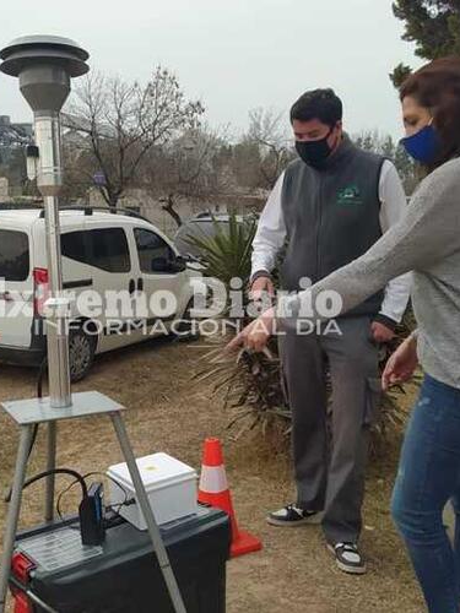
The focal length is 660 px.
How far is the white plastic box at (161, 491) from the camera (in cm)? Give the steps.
Endpoints: (109, 502), (198, 477)
Physical span ≈ 32.9 cm
Apparent span = √((198 - 109)² + (502 - 477)²) = 92 px
Distance = focal length × physical span / apparent span = 660 × 32.9 / 92 = 236.0 cm
